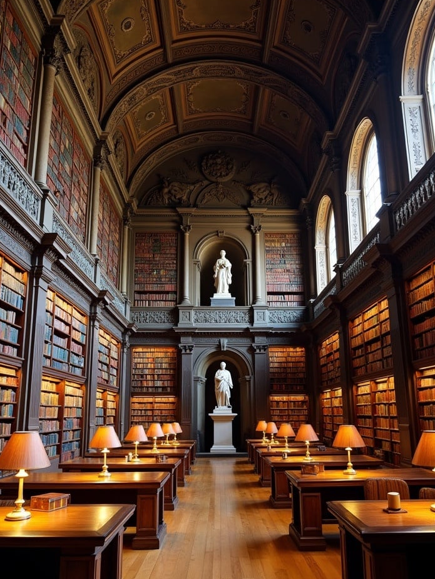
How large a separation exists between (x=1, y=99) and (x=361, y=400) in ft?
27.5

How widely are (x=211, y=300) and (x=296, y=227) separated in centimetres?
361

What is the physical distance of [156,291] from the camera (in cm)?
1575

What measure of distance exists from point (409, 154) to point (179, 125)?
31.1 feet

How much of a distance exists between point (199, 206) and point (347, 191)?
239 inches

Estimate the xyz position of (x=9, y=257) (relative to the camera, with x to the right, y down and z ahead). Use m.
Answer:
(-2.76, -0.42, 6.79)

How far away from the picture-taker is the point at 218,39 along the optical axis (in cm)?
1263

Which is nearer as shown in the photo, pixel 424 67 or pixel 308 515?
pixel 308 515

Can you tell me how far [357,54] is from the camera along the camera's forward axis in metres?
9.87

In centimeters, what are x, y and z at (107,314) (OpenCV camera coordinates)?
(-267, 60, 1242)

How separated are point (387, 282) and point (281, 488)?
3.61m

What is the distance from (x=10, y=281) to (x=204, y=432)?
11088 mm

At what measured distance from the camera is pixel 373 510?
332cm

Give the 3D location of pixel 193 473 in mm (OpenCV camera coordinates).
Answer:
(-518, 4006, 11057)

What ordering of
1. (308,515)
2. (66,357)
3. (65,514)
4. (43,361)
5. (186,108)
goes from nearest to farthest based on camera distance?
1. (65,514)
2. (308,515)
3. (43,361)
4. (66,357)
5. (186,108)

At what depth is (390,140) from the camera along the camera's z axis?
841cm

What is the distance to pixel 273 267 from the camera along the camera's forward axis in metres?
16.1

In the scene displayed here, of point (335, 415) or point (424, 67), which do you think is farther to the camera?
point (335, 415)

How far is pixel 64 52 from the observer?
8.93 meters

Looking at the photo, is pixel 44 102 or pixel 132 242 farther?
pixel 132 242

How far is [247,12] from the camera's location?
11.8 m

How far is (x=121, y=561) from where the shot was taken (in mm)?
3564

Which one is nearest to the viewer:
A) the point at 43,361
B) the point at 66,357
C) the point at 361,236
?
the point at 43,361
